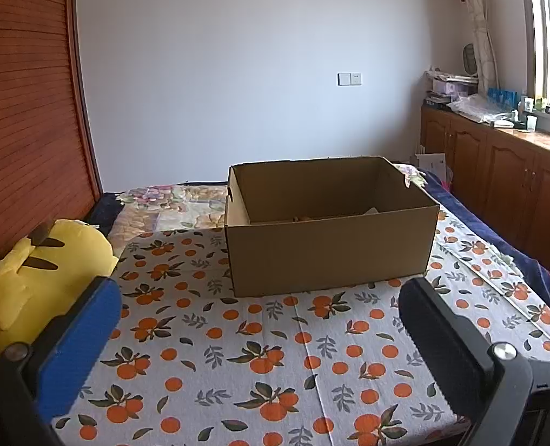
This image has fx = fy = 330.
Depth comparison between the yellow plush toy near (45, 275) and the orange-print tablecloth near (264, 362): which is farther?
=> the yellow plush toy
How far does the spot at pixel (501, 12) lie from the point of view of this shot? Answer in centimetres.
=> about 146.5 cm
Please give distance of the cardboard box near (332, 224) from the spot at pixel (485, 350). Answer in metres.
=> about 0.357 m
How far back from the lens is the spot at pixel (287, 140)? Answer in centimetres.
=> about 225.6 cm
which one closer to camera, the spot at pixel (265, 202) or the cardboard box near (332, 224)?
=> the cardboard box near (332, 224)
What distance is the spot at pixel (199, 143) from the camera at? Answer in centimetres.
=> about 219.4 cm
